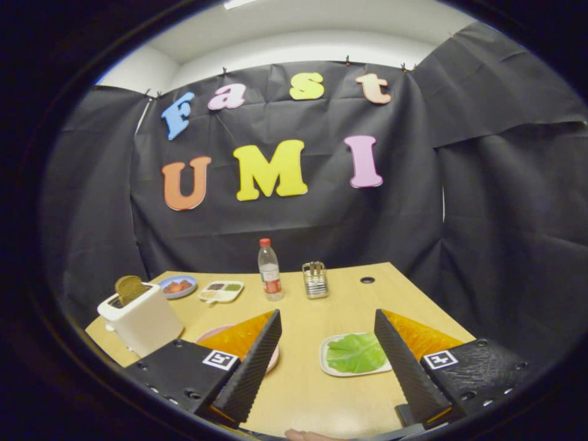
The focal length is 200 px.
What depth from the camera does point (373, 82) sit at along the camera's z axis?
31.38 inches

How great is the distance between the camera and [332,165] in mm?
910

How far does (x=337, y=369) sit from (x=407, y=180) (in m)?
0.951

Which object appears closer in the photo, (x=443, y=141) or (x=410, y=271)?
(x=443, y=141)

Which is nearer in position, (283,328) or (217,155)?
(283,328)

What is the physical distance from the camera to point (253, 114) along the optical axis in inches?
35.70

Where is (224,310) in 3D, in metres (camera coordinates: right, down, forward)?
(-0.235, 0.315, 0.531)

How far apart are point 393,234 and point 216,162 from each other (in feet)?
3.356

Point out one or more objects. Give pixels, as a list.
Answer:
- square black-and-white marker tag (220, 359)

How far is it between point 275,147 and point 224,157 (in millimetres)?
276

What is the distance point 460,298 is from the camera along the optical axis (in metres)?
0.609

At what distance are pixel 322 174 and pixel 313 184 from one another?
0.071 meters

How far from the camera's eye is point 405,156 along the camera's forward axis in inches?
32.84

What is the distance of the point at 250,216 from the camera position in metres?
0.961

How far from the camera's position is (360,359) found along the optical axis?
0.263m

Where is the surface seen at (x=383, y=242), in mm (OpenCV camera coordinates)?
(458, 129, 937)

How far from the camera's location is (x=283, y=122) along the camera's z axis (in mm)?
907
